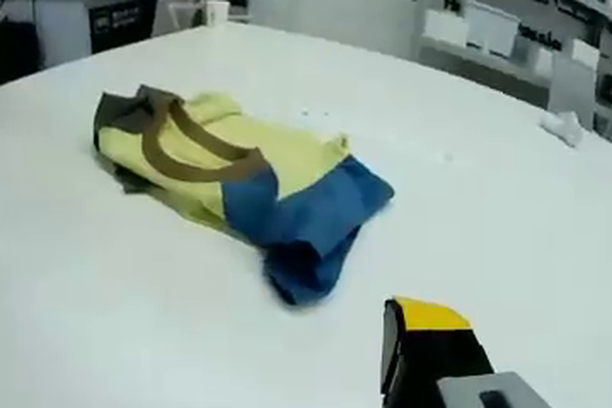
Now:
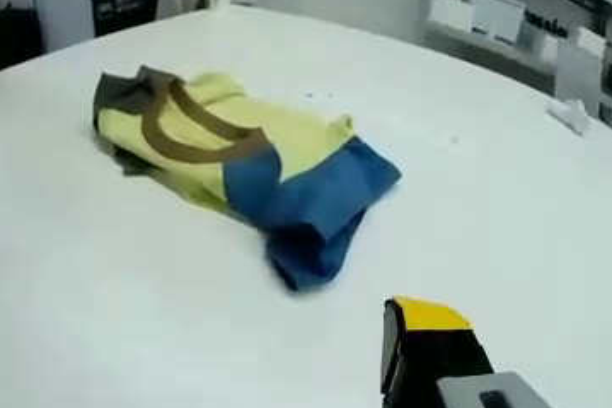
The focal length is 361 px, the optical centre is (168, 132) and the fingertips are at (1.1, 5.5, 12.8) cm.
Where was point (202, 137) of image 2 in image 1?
[201, 157]
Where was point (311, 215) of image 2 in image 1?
[307, 233]
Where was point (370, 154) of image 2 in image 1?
[364, 172]
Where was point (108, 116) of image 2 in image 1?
[109, 135]
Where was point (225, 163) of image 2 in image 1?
[224, 182]
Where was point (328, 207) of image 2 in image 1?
[323, 224]
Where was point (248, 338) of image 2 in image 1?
[246, 351]
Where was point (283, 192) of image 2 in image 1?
[280, 210]
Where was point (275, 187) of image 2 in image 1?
[273, 205]
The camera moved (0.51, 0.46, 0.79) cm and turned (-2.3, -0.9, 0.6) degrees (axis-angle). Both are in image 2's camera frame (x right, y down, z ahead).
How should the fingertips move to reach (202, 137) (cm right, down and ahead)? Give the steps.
Same point in image 1: (201, 157)
Lens distortion: small
Corrected for the turn = (201, 157) rotated by (2.3, 0.9, -0.6) degrees = (207, 142)
Shift in x = 207 - 202 = 5 px, too small to triangulate
Depth: about 34.0 cm
Right of the camera = (x - centre x) * depth / focal length = (202 - 168) * 34.0 / 361 = 3.2 cm
Down from the camera = (y - centre y) * depth / focal length = (137 - 132) * 34.0 / 361 = 0.5 cm
From the fingertips = (right, down, depth) - fingertips = (3.2, 0.5, 34.0) - (1.1, 5.5, 12.8) = (2.1, -5.0, 21.2) cm
Between the fingers? no
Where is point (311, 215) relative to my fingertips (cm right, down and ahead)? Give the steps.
Same point in image 1: (307, 233)
Lens distortion: too large to triangulate
Depth: about 22.9 cm
Right of the camera: about 9.8 cm
Down from the camera: about 5.7 cm
From the fingertips = (right, down, depth) - fingertips = (9.8, 5.7, 22.9) - (1.1, 5.5, 12.8) = (8.7, 0.2, 10.1) cm
Between the fingers? no
